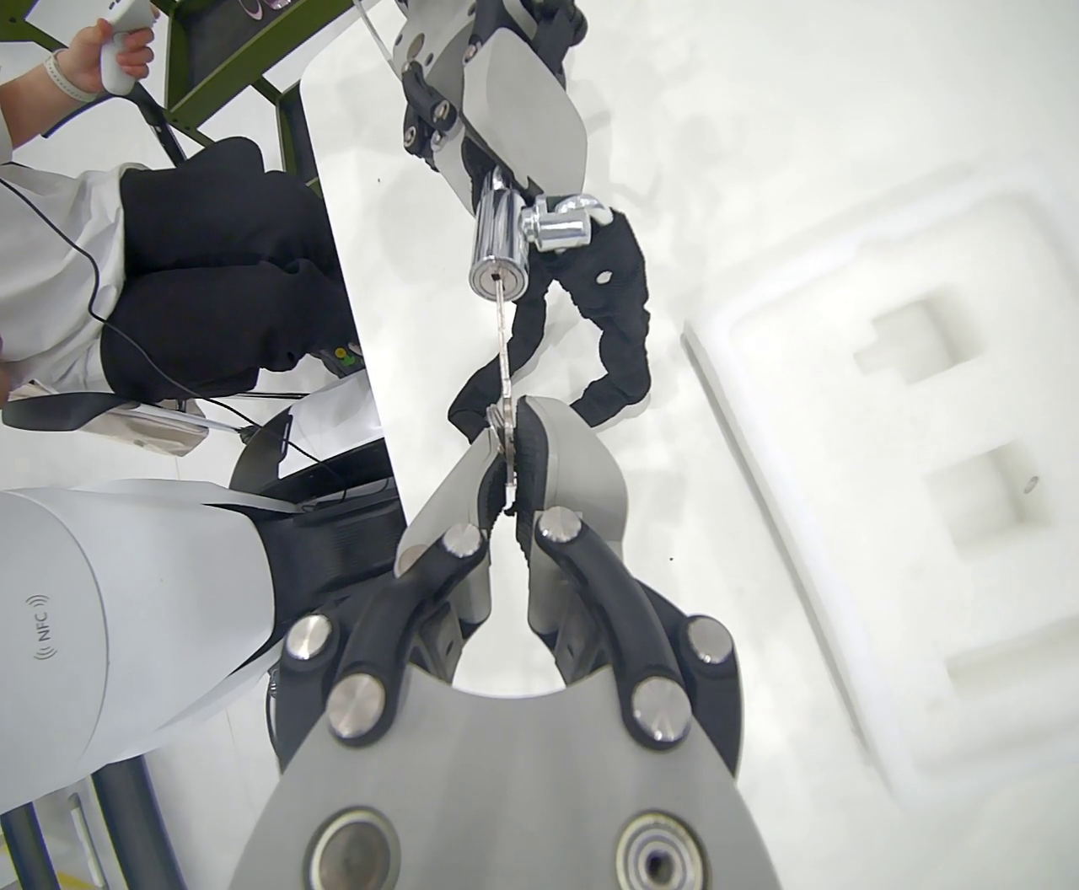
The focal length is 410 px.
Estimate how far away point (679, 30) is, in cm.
28.0
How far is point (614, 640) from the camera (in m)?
0.066
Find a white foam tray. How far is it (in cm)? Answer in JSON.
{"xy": [893, 381], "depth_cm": 20.5}
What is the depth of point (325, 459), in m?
0.684
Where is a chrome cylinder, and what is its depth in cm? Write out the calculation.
Location: (500, 249)
Opposite edges: (475, 235), (524, 235)
Span in pixels = 524 − 475 = 49 px
Actual span ≈ 1.7 cm
Distance from the camera = focal length × actual span / span in pixels = 410 × 1.7 / 49 = 14.2 cm
